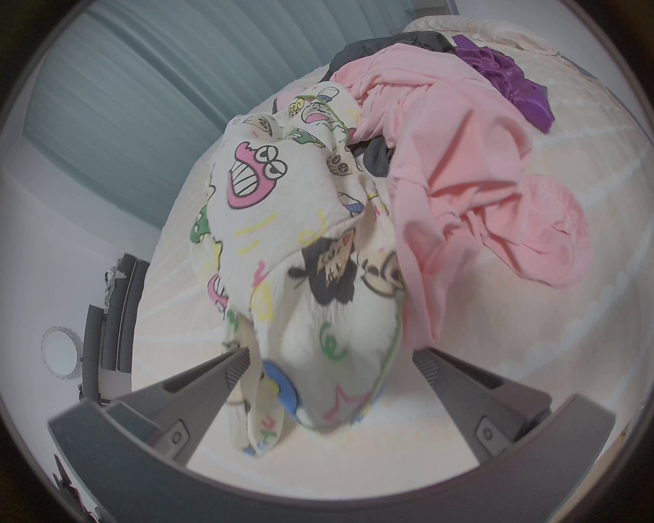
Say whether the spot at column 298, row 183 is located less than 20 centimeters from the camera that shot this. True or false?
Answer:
true
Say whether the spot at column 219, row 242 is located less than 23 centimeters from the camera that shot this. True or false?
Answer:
true
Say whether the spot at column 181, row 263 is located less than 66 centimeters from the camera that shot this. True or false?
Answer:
true
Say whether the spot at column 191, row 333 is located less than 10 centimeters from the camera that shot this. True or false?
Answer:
false
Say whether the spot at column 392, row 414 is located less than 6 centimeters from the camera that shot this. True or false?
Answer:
false
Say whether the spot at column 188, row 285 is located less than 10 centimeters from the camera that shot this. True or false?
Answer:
false
